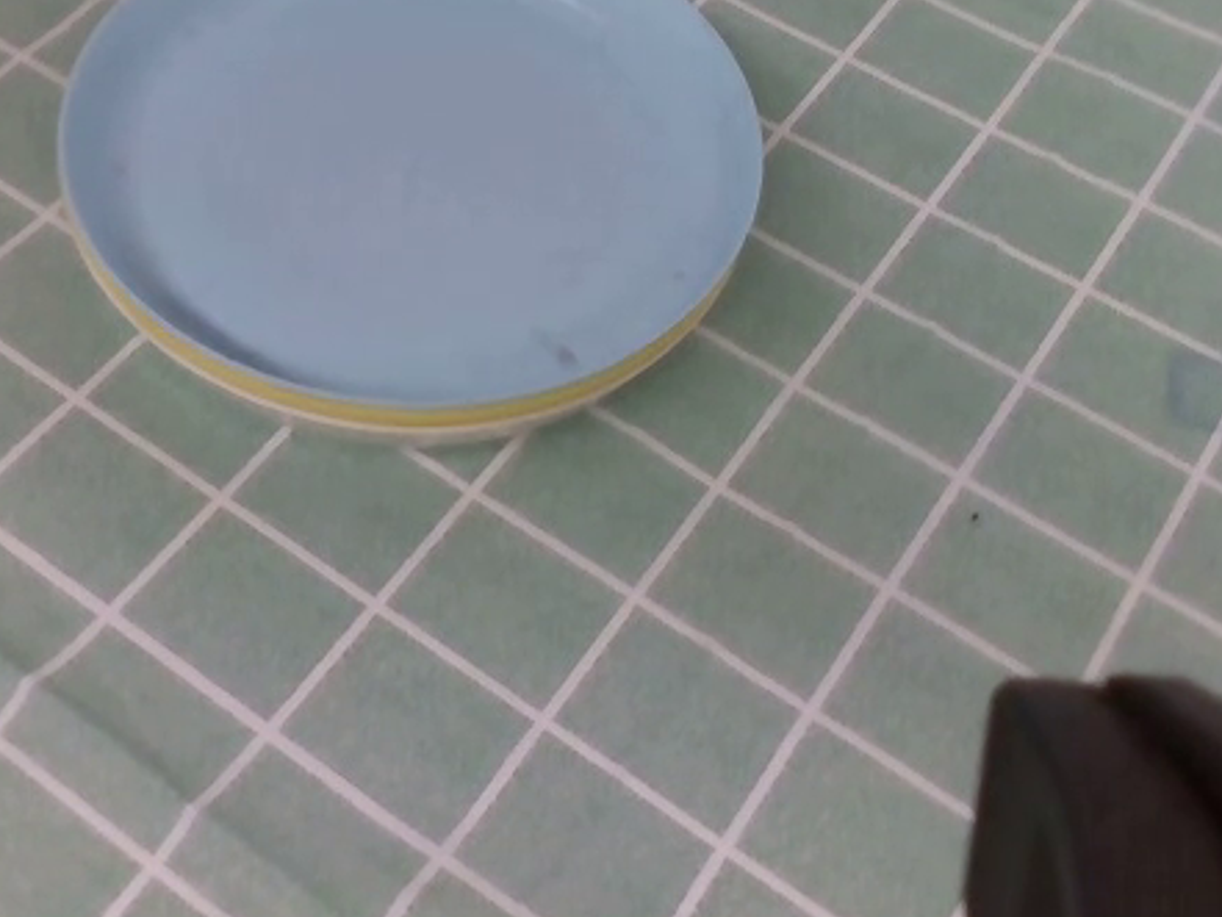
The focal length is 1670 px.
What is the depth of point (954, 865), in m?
0.37
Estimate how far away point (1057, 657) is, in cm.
40.2
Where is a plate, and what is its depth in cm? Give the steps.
Position in the image: (411, 162)
Opposite edges: (61, 116), (752, 215)
Size in pixels = sqrt((752 - 61)**2 + (215 - 116)**2) = 698 px
True size ~ 18.8 cm
Depth = focal length * true size / size in pixels = 1670 * 18.8 / 698 = 45.0 cm
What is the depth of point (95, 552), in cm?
40.1
